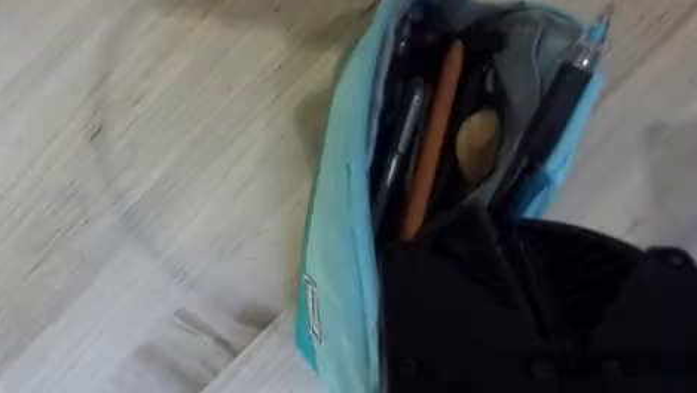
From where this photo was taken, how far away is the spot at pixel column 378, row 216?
285 millimeters
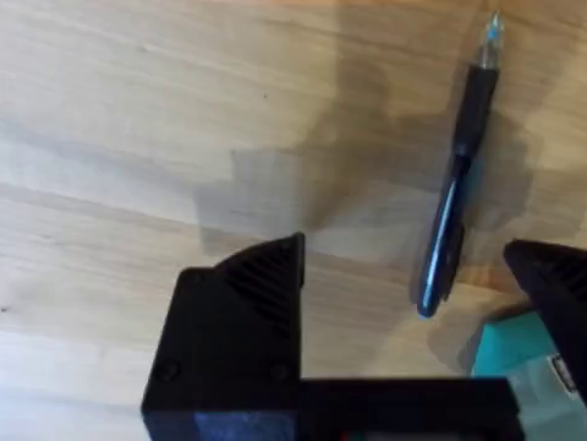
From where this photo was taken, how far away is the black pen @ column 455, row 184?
190 millimeters
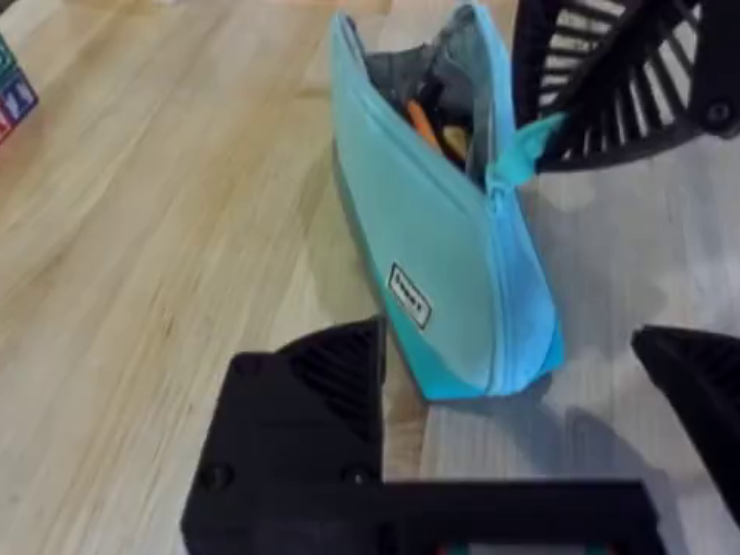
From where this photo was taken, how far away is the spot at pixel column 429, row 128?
352 millimeters
